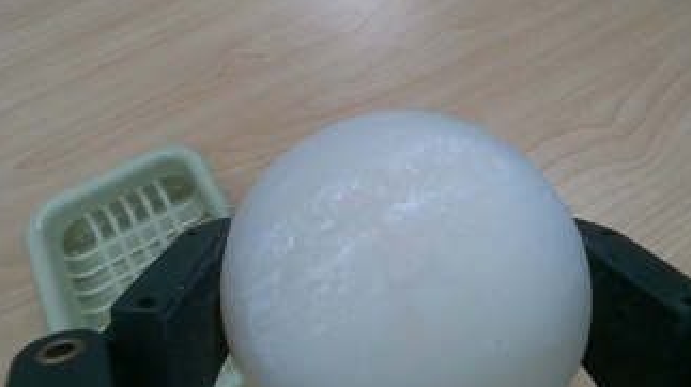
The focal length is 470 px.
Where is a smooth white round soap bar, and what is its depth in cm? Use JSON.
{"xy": [407, 300], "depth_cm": 6.7}
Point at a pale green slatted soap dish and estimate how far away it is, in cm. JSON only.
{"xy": [101, 227], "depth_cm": 22.1}
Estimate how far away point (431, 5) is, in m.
0.308
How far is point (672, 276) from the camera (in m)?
0.073
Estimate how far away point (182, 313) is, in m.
0.070
